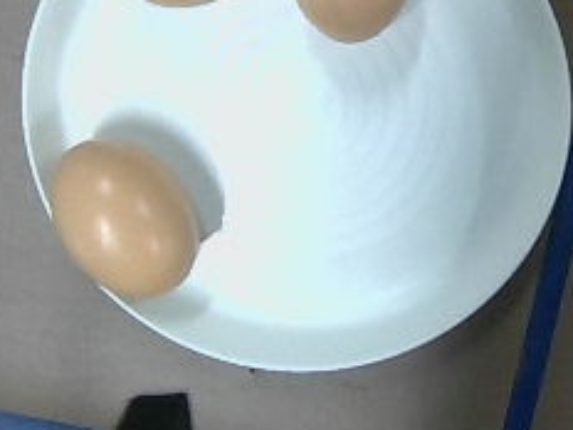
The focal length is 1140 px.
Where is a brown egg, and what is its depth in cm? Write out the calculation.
Location: (117, 206)
Opposite edges: (64, 158), (185, 279)
Apparent size = √((185 - 64)² + (279 - 158)²) = 171 px
True size ≈ 5.7 cm
Distance = focal length · true size / apparent size = 1140 · 5.7 / 171 = 38.0 cm
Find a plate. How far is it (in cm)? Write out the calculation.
Location: (371, 181)
Opposite edges: (23, 105), (569, 105)
Apparent size = 569 - 23 = 546 px
True size ≈ 18.6 cm
Distance = focal length · true size / apparent size = 1140 · 18.6 / 546 = 38.8 cm
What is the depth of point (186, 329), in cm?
40.9
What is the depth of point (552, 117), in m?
0.389
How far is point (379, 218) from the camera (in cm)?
40.5
